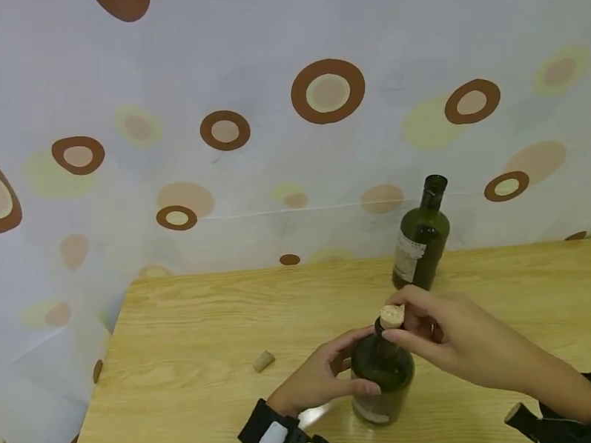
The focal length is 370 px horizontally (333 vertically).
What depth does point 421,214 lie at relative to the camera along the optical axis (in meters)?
0.589

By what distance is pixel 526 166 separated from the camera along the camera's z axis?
0.627 metres

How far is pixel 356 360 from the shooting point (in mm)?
456

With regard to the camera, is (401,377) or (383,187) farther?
(383,187)

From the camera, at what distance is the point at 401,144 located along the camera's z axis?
22.51 inches

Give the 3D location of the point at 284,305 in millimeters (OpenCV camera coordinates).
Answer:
(-22, 183, 733)

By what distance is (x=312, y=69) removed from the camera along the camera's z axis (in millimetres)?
472

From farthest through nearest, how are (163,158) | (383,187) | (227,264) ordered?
(227,264) > (383,187) > (163,158)

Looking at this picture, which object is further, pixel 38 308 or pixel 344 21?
pixel 38 308

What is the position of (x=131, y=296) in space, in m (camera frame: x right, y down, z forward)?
(-0.353, 0.178, 0.778)

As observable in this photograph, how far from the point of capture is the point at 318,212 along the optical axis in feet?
2.209

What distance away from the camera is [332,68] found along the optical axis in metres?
0.473

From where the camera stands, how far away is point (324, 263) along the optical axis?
2.584 ft

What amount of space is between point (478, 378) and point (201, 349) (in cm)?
50.5

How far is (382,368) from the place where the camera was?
1.438 feet

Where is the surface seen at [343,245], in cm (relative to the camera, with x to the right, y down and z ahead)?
(9.6, 5.4, 75.8)

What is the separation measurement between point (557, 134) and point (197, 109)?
54.4 centimetres

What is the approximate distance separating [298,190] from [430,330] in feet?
1.084

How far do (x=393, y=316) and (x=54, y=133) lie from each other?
0.512 meters

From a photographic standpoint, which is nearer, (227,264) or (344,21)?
(344,21)

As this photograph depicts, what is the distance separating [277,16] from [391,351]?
0.442m

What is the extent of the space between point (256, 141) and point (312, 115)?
9.6cm

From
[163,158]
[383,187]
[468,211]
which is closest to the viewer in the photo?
[163,158]
